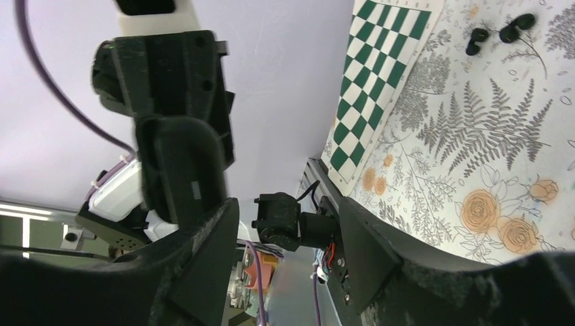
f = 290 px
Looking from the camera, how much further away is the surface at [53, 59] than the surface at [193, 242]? 22.0 inches
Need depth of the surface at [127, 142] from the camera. 29.2 inches
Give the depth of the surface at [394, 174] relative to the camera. 16.1 inches
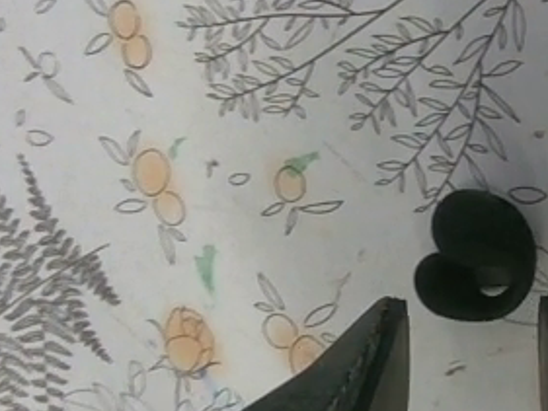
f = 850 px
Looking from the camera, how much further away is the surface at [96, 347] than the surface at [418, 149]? 3.2 inches
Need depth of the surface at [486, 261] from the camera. 6.1 inches
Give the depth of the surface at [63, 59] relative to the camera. 9.1 inches
